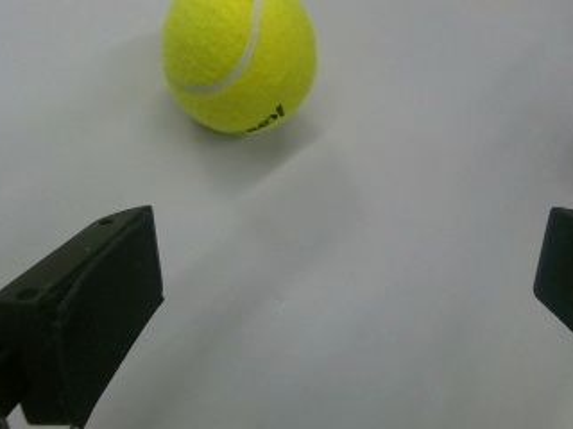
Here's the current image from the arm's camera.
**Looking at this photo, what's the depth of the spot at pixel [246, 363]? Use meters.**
Estimated at 0.150 m.

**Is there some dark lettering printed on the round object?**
Yes, there is some dark lettering near its lower edge.

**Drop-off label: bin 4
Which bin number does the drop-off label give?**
The label gives bin 4.

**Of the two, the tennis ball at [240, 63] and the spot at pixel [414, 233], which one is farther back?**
My answer is the spot at pixel [414, 233].

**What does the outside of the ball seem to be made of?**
Fuzzy felt

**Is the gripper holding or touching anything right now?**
No, the gripper's jaws are open and nothing is between them.

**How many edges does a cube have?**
A cube has twelve edges.

